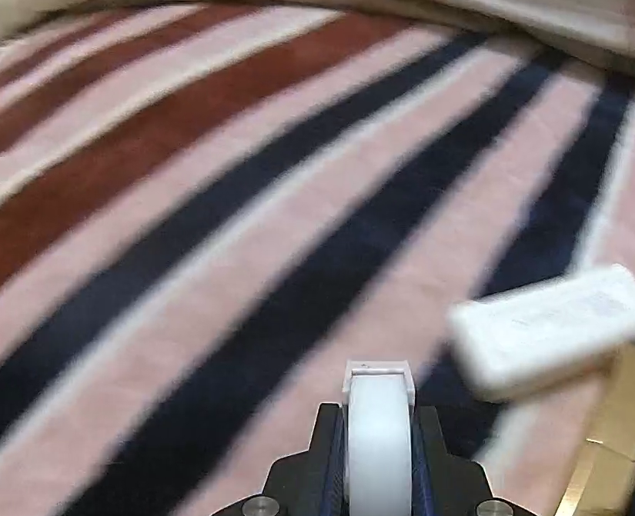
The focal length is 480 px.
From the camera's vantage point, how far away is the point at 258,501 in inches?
3.03

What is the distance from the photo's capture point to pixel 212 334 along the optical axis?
17.0 cm

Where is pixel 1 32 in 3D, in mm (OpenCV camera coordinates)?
(-444, -320, 496)

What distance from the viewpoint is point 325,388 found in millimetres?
153

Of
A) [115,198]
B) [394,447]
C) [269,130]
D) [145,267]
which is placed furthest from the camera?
[269,130]

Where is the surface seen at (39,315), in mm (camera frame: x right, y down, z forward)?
(-121, 22, 179)

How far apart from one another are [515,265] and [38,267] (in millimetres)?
215

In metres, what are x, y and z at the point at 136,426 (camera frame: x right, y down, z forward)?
(-0.063, 0.055, 0.146)

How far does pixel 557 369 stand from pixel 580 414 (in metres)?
0.02

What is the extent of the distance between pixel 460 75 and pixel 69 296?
0.29 m

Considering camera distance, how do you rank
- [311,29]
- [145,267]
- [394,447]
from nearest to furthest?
1. [394,447]
2. [145,267]
3. [311,29]

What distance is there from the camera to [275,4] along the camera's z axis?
1.453 feet

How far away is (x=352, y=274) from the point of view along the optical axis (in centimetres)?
18.6

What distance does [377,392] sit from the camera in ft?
0.36

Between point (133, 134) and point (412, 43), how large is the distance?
0.771 feet

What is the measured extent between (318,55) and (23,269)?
0.26m

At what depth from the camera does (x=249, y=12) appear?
0.43 meters

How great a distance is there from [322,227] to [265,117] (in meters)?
0.10

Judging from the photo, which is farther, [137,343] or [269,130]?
[269,130]

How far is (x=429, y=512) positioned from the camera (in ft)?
0.24

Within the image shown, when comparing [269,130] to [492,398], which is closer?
[492,398]

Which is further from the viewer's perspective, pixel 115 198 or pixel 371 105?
pixel 371 105

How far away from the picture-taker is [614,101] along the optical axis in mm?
305
